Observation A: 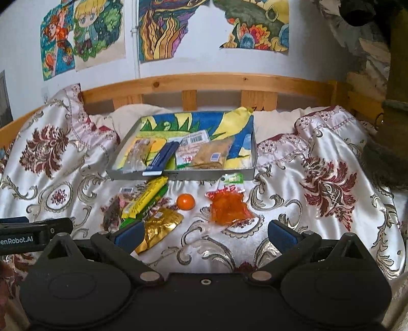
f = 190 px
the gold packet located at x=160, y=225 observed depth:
31 cm
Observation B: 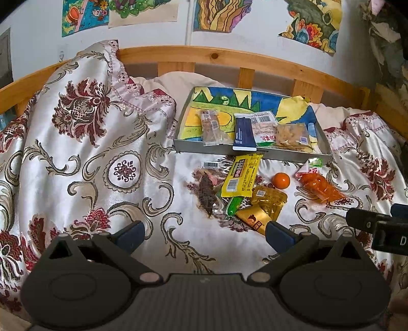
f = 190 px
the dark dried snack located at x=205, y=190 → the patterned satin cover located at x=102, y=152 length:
21 cm
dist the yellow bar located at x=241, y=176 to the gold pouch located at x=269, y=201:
6 cm
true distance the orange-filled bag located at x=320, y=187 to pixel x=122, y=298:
36 cm
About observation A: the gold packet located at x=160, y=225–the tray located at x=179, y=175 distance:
13 cm
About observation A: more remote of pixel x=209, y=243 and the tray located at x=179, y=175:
The tray located at x=179, y=175
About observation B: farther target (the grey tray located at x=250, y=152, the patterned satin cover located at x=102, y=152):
The grey tray
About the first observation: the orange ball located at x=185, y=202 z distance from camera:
34 cm
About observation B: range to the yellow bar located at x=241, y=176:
31 cm
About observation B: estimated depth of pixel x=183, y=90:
51 cm
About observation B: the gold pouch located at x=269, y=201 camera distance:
30 cm
